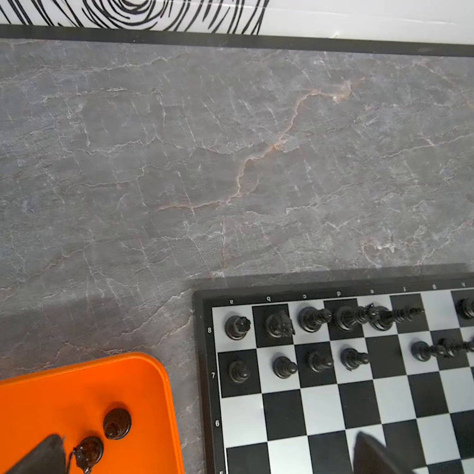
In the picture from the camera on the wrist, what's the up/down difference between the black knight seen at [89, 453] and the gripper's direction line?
10.6 cm down relative to the gripper axis.
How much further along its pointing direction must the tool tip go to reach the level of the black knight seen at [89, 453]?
About 7.4 cm, forward only.
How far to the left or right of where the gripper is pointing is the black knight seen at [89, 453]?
Estimate: 8.0 cm left.
